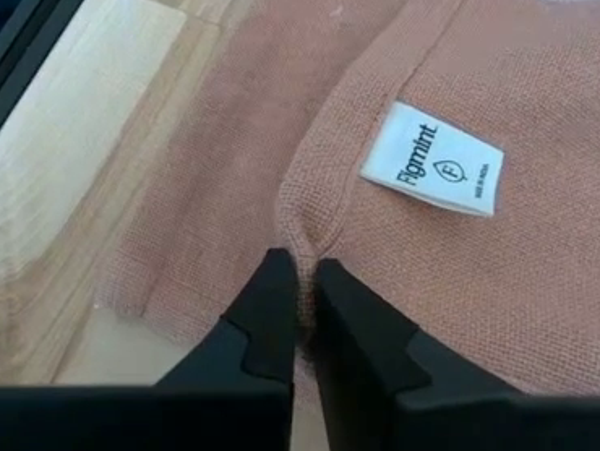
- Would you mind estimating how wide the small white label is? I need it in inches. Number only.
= 1.3
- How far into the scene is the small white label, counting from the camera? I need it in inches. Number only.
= 5.4
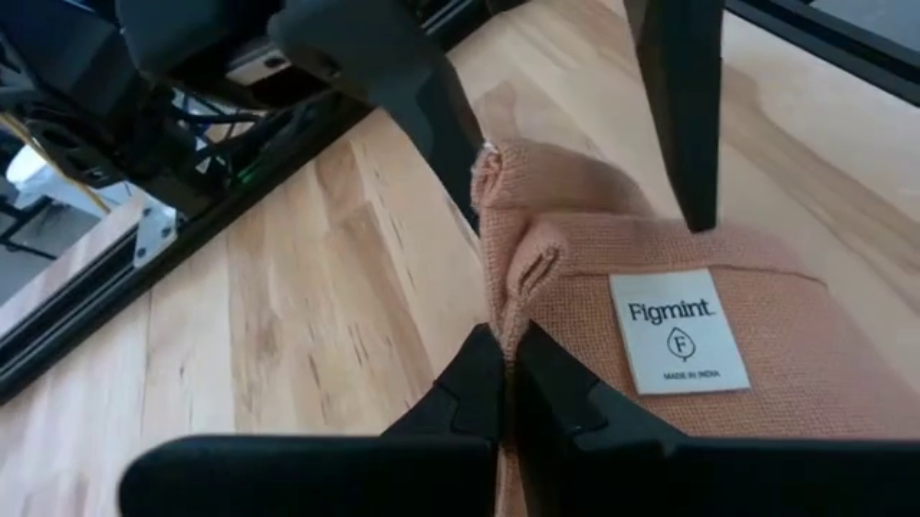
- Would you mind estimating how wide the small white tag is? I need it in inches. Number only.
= 1.0
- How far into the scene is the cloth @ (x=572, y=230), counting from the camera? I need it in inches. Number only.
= 4.6
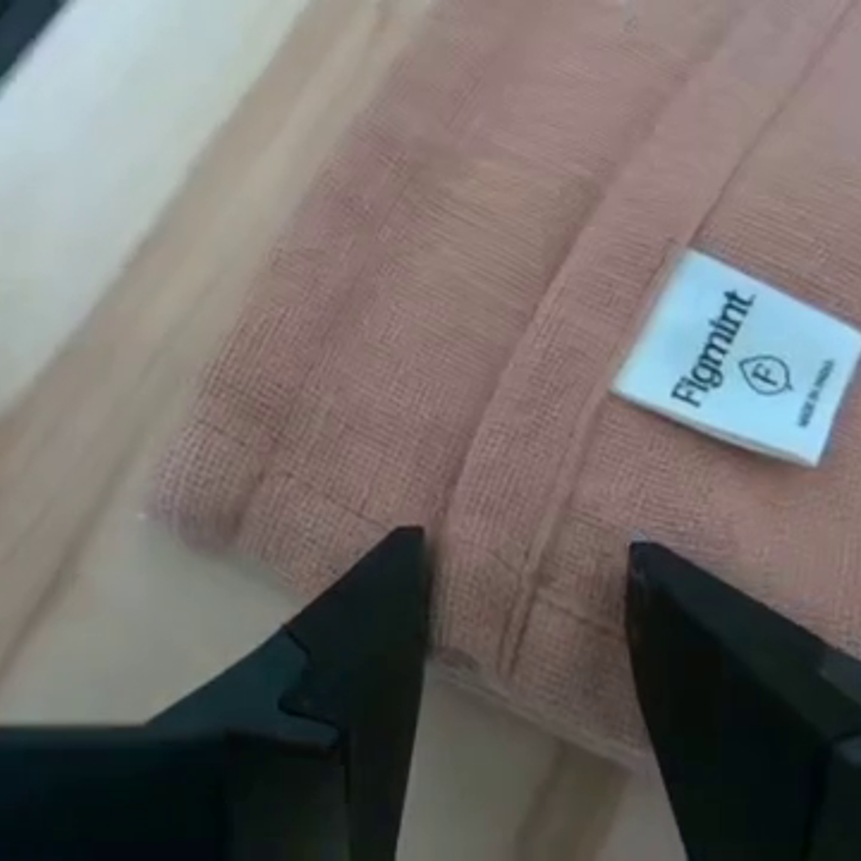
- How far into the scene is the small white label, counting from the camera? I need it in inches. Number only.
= 4.4
